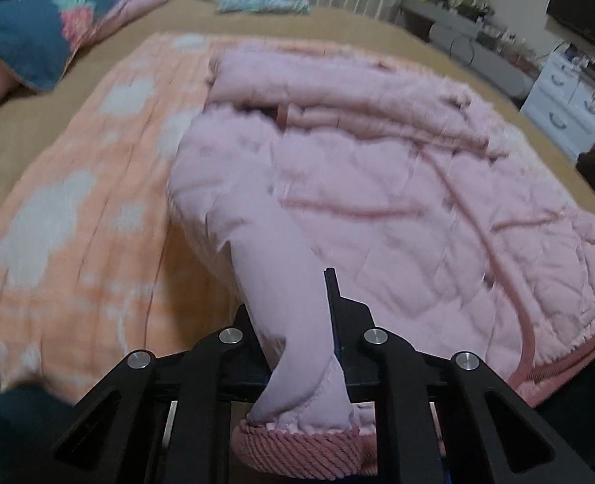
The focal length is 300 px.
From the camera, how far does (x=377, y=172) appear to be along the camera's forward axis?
0.301 metres

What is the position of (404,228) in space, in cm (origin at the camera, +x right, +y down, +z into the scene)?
(9.1, -1.0, 24.4)

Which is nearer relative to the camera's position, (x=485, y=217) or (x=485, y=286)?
(x=485, y=286)

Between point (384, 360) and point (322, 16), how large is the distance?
1.518 metres

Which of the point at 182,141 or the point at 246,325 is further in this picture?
the point at 182,141

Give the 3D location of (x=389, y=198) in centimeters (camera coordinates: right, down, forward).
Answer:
(8.8, -4.1, 27.3)

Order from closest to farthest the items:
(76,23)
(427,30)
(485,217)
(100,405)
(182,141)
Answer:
(100,405)
(182,141)
(485,217)
(76,23)
(427,30)

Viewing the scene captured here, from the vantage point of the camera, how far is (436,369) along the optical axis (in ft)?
0.221

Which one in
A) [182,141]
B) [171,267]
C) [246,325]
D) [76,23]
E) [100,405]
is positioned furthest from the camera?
[76,23]

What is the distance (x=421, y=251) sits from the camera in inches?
9.22

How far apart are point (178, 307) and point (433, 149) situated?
1.247 feet

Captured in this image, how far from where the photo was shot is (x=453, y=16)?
1.621 metres

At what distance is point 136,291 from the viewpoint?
19.5cm

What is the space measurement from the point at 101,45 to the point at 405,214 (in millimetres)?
834

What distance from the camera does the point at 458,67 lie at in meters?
1.027

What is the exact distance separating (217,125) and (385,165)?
0.623 ft

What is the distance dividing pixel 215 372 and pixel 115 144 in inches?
13.28

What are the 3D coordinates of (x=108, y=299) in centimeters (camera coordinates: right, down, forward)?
(-13.4, 4.5, 18.0)

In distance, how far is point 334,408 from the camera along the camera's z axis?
0.059m

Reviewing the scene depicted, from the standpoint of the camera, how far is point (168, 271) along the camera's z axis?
0.216 m

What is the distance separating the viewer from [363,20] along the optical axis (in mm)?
1277

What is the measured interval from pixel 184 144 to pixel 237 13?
997 millimetres

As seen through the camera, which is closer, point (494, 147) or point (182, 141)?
point (182, 141)
